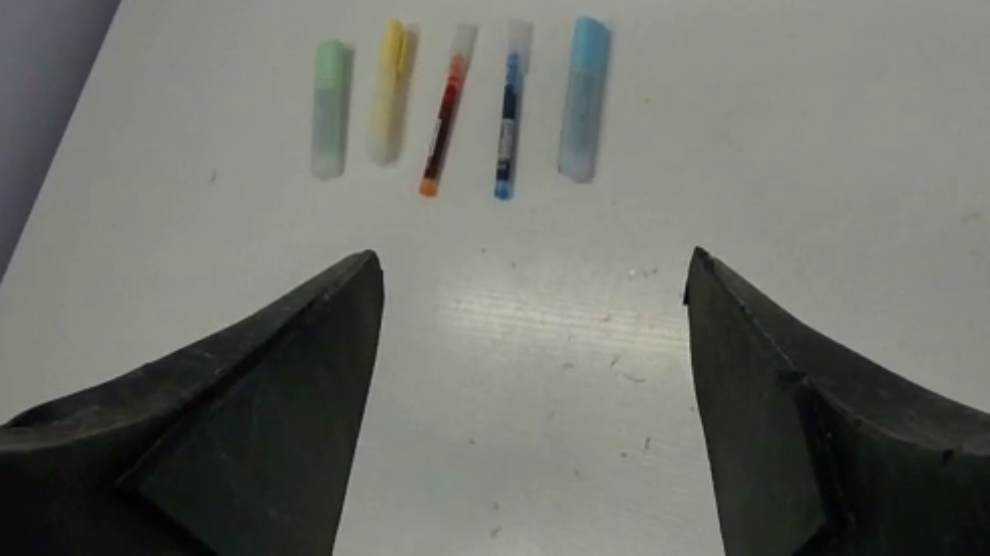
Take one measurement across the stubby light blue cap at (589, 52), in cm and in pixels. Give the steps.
True size ≈ 4.0 cm
Endpoints: (586, 74), (595, 20)
Apparent size = sqrt((595 - 586)^2 + (74 - 20)^2) = 55 px
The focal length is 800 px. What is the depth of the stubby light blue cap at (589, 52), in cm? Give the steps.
Depth = focal length * true size / apparent size = 800 * 4.0 / 55 = 58.2 cm
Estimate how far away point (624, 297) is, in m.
0.501
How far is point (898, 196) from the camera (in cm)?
45.9
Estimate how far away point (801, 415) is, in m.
0.079
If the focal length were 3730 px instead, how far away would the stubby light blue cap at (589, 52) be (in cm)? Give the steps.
Depth = focal length * true size / apparent size = 3730 * 4.0 / 55 = 271.3 cm
